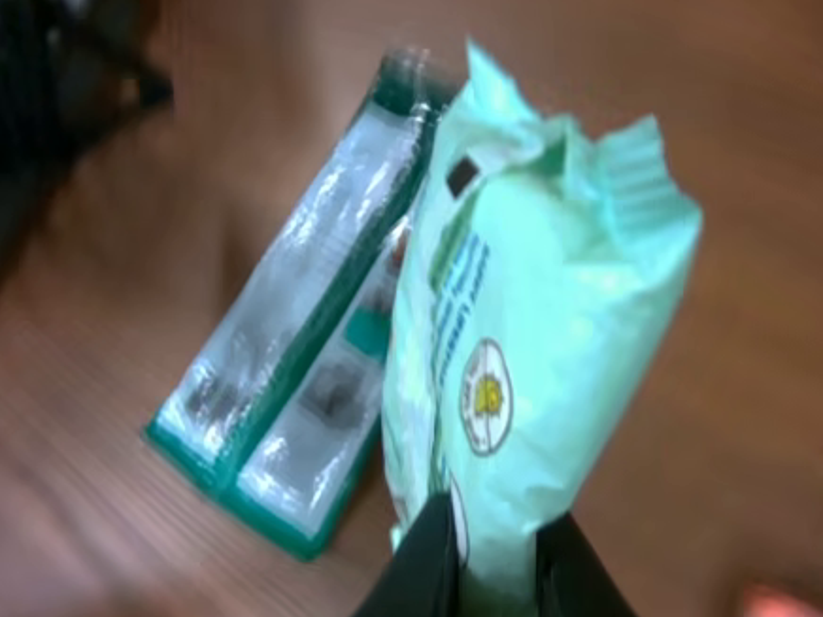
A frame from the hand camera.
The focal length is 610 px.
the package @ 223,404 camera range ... 0.38 meters
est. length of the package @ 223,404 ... 0.30 meters
